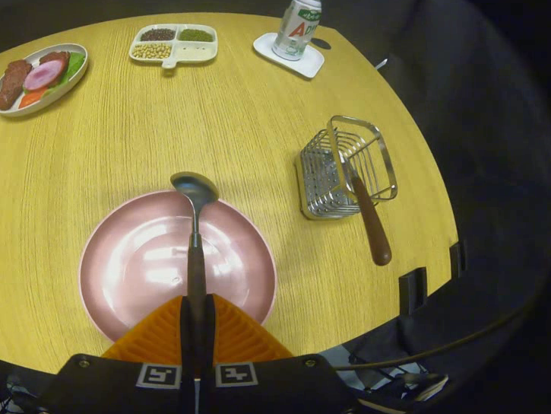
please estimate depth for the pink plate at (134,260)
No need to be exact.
21 cm
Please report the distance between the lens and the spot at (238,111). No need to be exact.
33 cm
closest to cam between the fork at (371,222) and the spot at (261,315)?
the fork at (371,222)
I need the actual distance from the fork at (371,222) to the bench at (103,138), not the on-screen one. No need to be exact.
31 cm
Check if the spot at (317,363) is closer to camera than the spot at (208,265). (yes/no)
yes
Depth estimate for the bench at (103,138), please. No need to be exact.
24 cm
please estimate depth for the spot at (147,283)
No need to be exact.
21 cm
